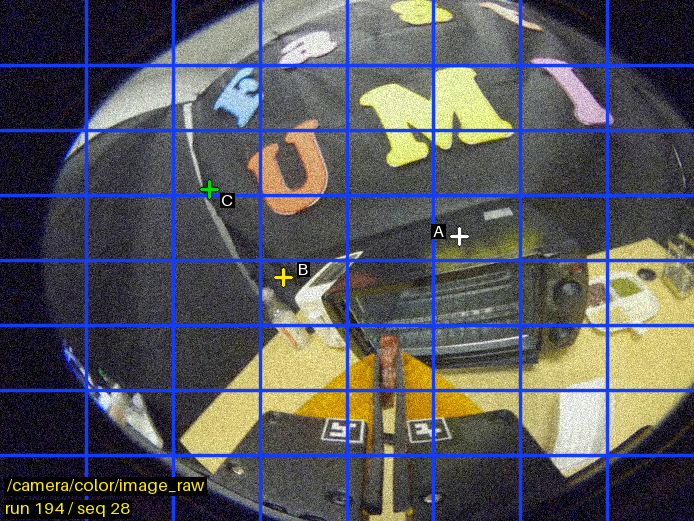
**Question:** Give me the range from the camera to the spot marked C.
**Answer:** About 83.2 cm

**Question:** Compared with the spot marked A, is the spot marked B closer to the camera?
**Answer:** No

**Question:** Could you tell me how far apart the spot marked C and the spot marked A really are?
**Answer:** About 98.7 cm

